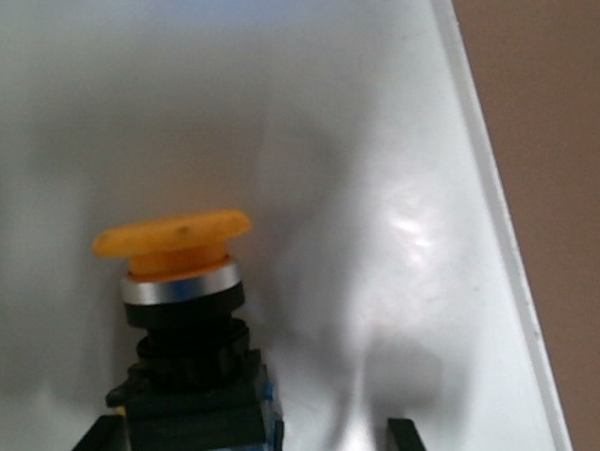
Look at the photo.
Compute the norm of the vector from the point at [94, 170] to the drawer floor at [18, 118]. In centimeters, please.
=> Estimated: 2.6 cm.
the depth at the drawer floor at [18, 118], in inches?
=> About 6.0 in from the camera.
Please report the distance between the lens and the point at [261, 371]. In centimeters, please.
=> 14.0 cm.
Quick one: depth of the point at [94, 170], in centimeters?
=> 15.4 cm or so.
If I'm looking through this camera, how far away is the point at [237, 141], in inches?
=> Maybe 6.0 in.
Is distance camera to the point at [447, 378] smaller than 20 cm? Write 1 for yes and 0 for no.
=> 1
